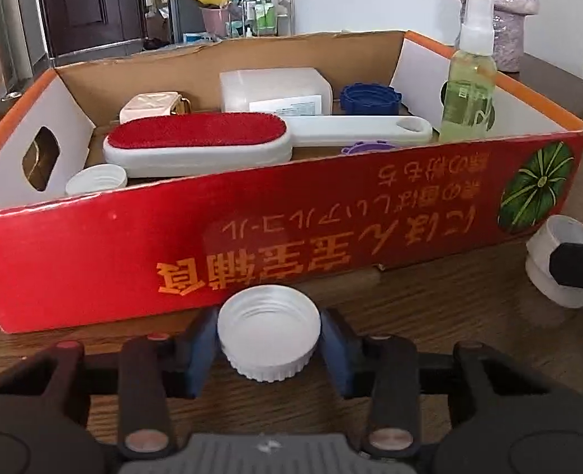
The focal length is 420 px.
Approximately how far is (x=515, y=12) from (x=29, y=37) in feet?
14.07

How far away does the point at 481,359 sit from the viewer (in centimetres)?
8.8

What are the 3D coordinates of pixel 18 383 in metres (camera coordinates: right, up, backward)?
(-0.060, -0.033, -0.074)

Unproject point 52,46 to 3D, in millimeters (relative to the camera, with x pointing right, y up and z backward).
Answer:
(-2576, 2048, -3633)

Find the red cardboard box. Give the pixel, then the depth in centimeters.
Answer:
(261, 251), 16.9 centimeters

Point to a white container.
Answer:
(273, 89)

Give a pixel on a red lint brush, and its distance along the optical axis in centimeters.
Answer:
(197, 139), 25.5 centimeters

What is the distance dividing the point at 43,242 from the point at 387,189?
136 millimetres

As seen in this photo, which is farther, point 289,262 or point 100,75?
point 100,75

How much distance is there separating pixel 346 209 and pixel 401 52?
10.32 inches

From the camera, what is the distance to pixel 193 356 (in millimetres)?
102

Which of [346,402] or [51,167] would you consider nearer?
[346,402]

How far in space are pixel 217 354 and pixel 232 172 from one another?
0.235ft

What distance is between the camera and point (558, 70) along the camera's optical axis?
1.819 ft

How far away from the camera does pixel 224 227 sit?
6.10 inches

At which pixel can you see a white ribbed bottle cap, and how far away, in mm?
(269, 323), 153 mm

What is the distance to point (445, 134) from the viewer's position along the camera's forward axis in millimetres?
258

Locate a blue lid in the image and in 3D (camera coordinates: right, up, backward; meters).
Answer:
[370, 97], at (0.068, 0.118, -0.337)

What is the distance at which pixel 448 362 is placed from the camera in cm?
9.8

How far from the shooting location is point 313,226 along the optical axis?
0.549 feet

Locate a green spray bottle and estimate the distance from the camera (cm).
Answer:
[469,83], 22.7 cm

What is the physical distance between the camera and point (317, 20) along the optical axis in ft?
5.19

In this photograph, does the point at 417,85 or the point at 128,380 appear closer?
the point at 128,380
